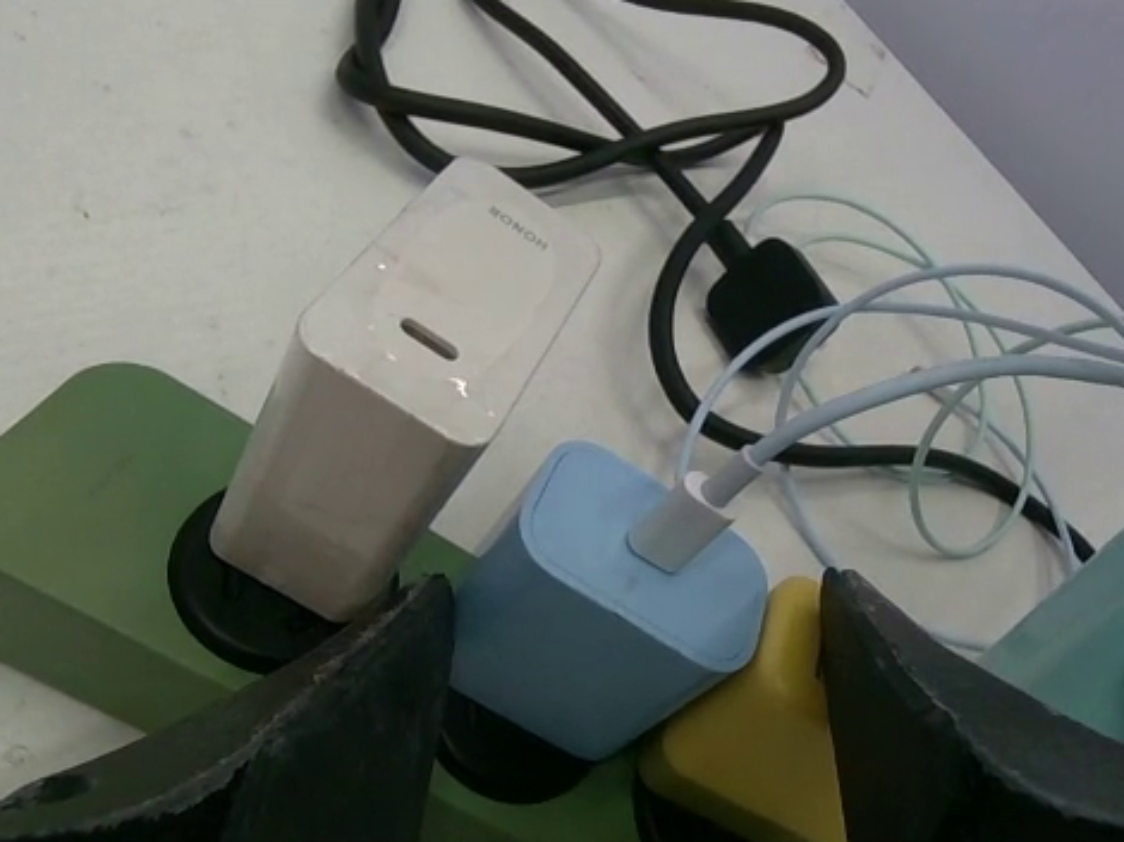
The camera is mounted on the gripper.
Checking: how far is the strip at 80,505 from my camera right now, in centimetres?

14.7 cm

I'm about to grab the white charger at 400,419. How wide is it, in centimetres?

2.8 cm

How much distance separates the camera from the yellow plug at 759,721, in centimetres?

14.4 cm

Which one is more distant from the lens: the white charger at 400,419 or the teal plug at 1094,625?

The teal plug

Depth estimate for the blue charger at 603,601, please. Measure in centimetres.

13.4 cm

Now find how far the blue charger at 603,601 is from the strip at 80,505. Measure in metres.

0.086 m

